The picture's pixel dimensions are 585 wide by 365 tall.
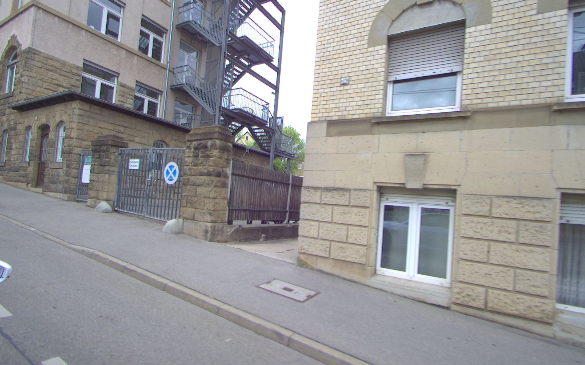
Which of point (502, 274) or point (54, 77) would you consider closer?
point (502, 274)

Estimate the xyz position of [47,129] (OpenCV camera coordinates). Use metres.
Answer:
(-10.04, -2.41, 12.26)

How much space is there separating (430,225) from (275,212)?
5287 millimetres

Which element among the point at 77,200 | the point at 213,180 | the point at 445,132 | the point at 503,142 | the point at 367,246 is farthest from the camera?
the point at 77,200

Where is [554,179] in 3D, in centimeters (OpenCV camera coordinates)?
(339, -14, 391)

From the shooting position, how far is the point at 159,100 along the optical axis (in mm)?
19426

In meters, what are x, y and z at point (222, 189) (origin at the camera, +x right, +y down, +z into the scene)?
(-1.72, -0.03, 7.27)

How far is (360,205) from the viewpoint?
514cm

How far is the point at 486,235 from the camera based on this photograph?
420cm

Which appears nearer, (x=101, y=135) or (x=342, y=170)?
(x=342, y=170)

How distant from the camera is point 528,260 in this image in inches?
156

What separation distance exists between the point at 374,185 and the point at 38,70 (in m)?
16.6

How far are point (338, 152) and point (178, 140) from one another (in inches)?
437

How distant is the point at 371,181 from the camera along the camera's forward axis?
5125mm

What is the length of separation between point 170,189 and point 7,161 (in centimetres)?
747

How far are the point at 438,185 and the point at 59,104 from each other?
43.9ft

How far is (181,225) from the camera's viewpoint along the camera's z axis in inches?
293

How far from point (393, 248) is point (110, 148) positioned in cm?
882

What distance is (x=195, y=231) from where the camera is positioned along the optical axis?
7.18m

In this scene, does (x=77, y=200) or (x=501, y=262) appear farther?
(x=77, y=200)

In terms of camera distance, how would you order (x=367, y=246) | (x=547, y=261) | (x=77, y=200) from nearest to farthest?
(x=547, y=261) → (x=367, y=246) → (x=77, y=200)

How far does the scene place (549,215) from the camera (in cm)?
389

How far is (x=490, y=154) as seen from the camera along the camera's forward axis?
4.28m
